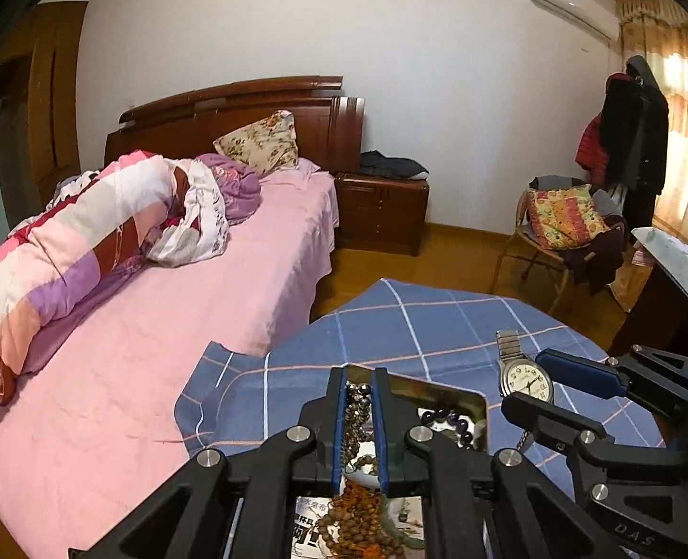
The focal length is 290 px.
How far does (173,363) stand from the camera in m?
0.470

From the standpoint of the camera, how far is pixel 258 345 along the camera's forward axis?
0.564m

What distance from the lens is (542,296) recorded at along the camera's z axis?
1.487 meters

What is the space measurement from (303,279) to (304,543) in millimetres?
790

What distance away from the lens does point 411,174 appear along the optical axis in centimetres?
162.1

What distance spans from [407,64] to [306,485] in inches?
80.74

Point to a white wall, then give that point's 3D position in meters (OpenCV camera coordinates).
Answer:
(448, 69), at (0.651, -1.385, 1.455)

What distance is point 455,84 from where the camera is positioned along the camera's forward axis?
4.953 ft

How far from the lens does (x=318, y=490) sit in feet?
0.204

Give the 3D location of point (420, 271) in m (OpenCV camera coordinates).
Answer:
(0.437, -0.046, 1.634)

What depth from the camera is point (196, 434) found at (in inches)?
13.34

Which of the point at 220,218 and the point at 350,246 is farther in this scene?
the point at 350,246

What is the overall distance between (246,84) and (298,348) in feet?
6.024

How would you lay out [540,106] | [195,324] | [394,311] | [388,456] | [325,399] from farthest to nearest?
1. [540,106]
2. [195,324]
3. [394,311]
4. [325,399]
5. [388,456]

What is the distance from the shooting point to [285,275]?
780 millimetres

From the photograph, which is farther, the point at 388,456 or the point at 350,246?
the point at 350,246

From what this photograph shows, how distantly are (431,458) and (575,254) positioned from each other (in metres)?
1.419

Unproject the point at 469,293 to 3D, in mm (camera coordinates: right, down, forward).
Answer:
(200, 21, 438)
